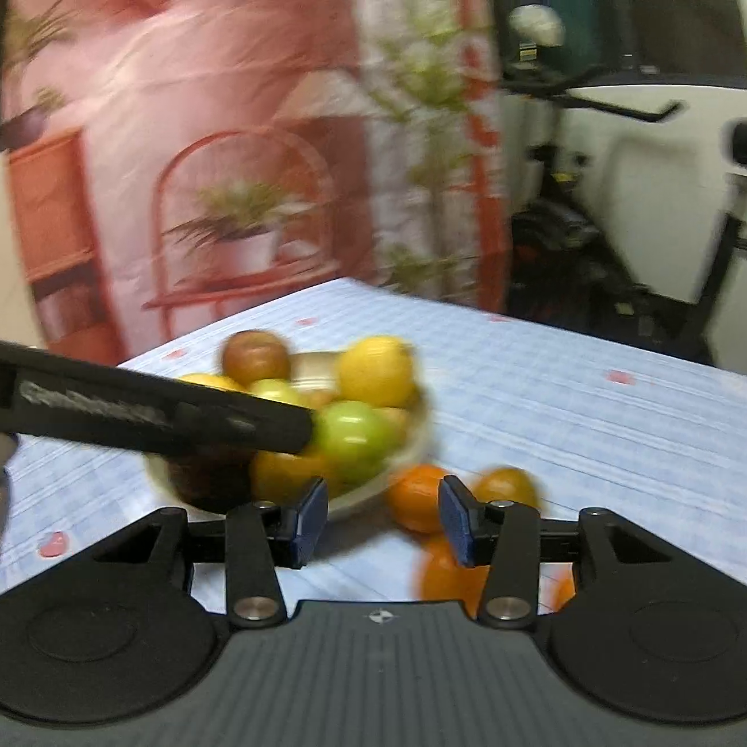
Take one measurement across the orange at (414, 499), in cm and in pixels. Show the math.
Actual size: about 3.5 cm
Edge pixels: (412, 533), (418, 465)
Size in pixels = sqrt((418 - 412)^2 + (533 - 465)^2) = 68 px
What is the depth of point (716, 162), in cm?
76.2
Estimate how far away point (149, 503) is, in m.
0.234
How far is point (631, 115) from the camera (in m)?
0.890
